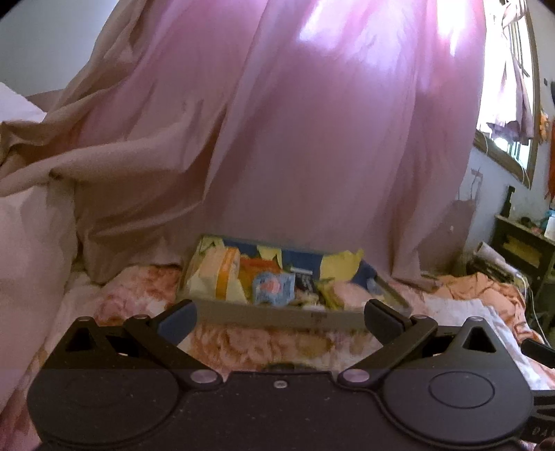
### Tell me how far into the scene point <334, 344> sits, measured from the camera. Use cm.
around 35.4 cm

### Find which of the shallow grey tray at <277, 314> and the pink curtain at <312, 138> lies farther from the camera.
the pink curtain

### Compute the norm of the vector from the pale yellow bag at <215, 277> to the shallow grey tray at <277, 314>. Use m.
around 0.090 m

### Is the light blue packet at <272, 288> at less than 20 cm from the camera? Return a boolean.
false

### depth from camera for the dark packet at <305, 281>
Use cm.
around 45.1 cm

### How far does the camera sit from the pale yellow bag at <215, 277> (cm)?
around 31.8 cm

